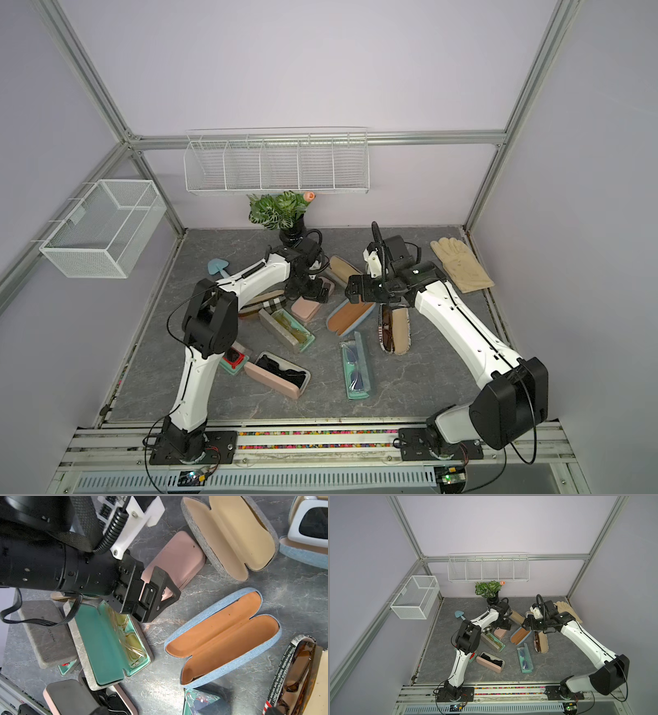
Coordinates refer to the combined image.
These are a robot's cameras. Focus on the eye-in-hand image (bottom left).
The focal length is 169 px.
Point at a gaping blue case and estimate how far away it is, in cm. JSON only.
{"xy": [223, 637], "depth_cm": 26.9}
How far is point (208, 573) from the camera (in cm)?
29.3
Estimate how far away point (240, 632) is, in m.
0.258
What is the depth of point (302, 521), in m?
0.222
